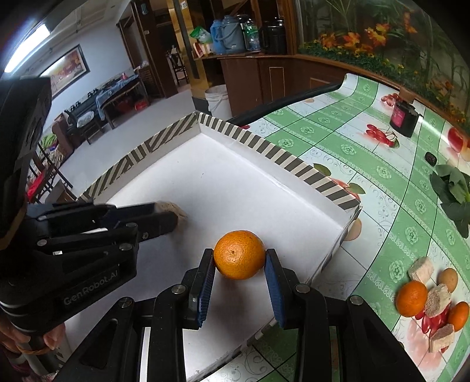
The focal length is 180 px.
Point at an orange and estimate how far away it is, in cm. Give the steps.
Position in the image: (238, 252)
Edge pixels: (213, 257), (265, 253)
Size in pixels = sqrt((265 - 213)**2 + (257 - 253)**2) = 52 px
Physical size ~ 3.2 cm
Distance from the camera = focal length * physical size / size in pixels = 180 * 3.2 / 52 = 11.1 cm
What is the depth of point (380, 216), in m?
0.141
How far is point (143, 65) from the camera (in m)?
2.414
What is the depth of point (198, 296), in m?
0.074
